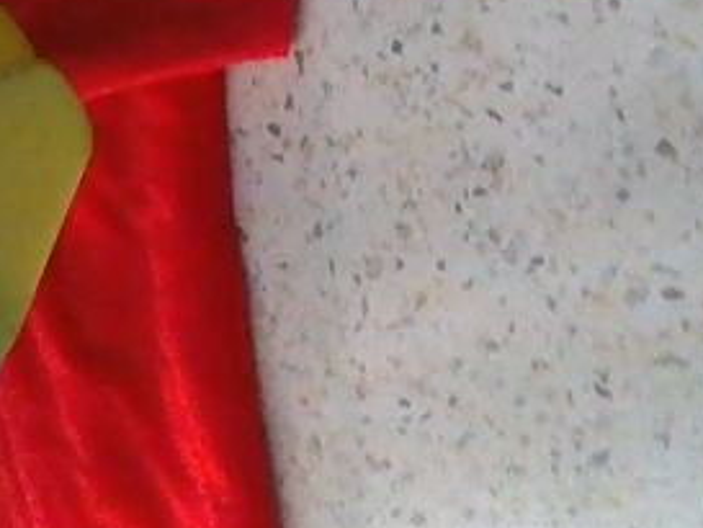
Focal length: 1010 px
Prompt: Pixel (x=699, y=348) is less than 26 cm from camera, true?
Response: yes

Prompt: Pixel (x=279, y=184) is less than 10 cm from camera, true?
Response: no

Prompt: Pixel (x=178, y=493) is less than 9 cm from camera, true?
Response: no

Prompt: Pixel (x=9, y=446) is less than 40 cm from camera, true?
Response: yes

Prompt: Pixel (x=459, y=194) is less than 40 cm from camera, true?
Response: yes

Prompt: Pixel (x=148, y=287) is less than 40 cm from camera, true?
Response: yes

